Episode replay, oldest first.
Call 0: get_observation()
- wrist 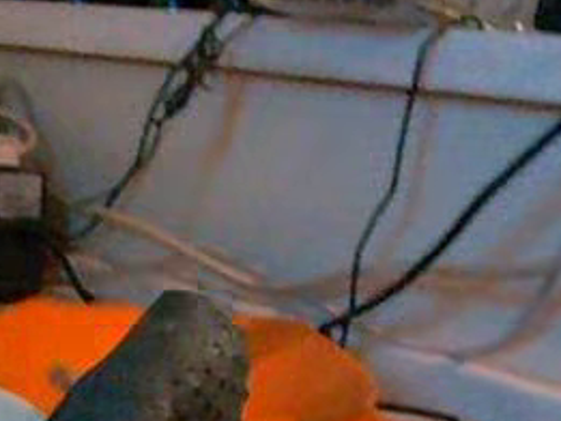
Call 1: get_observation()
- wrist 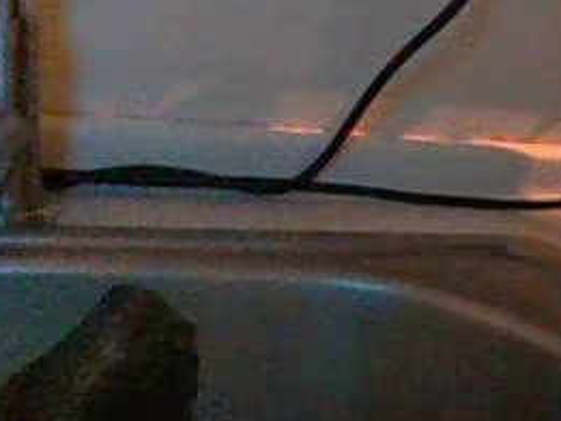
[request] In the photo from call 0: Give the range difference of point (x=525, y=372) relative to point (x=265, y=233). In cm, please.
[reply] Around -10.2 cm, I think.
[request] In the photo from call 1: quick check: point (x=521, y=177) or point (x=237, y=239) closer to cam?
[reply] The closer one is point (x=237, y=239).
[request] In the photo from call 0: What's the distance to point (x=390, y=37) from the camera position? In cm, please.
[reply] I'd estimate 52.2 cm.
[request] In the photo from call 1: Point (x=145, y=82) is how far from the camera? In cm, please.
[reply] Depth: 43.4 cm.
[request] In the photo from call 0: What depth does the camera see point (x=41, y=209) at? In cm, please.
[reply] Maybe 69.1 cm.
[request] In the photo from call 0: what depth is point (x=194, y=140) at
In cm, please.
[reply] The depth is 63.4 cm.
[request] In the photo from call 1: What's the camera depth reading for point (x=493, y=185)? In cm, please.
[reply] Its depth is about 48.1 cm.
